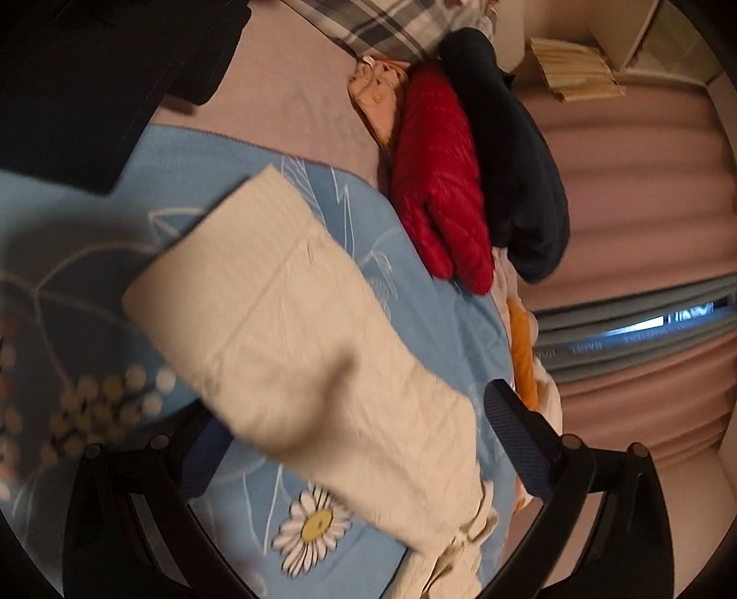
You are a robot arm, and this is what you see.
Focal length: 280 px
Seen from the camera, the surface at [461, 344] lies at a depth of 41.7 centimetres.
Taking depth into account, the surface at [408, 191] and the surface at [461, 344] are 25.4 centimetres apart.
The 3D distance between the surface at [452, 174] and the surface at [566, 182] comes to 124.8 centimetres.
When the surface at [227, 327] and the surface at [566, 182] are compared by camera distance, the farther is the surface at [566, 182].
